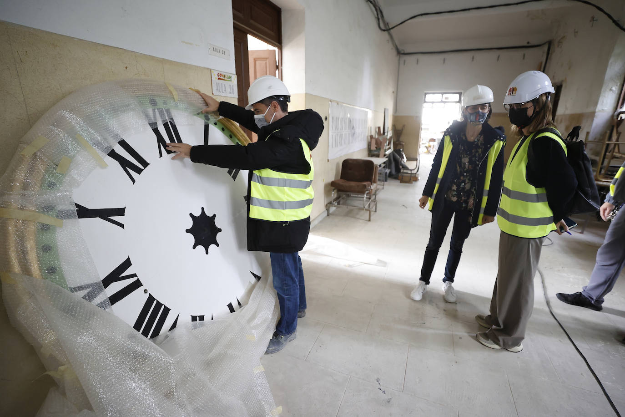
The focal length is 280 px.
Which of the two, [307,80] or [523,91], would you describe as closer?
[523,91]

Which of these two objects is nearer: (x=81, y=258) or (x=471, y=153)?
(x=81, y=258)

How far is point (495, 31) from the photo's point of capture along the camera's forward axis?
7.87 meters

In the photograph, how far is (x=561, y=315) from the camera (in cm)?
205

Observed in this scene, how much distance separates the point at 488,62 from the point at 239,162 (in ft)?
34.0

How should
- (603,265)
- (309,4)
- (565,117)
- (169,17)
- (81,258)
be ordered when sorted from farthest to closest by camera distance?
(565,117) > (309,4) > (603,265) > (169,17) > (81,258)

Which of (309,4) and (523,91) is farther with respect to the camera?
(309,4)

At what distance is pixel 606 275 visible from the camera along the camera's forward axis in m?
2.09

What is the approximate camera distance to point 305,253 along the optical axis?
298 centimetres

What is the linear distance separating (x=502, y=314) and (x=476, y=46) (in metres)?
9.78

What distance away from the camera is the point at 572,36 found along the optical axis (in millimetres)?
6156

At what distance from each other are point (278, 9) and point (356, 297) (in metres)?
3.02

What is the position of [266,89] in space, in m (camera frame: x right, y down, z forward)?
(-0.24, -0.61, 1.42)

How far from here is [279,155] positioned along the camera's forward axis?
1.30 metres

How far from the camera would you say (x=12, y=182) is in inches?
33.3

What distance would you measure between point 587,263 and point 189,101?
3.97 metres

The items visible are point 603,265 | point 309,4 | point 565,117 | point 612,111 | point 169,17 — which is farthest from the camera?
point 565,117

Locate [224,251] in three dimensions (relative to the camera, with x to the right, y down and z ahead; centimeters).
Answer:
(-52, 25, 163)

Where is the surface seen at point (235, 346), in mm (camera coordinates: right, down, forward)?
(-384, 687, 1383)

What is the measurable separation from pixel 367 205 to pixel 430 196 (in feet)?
8.89

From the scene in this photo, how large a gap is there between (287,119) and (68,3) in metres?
0.91

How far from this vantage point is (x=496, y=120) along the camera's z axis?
870 centimetres

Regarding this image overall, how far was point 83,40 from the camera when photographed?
3.54ft
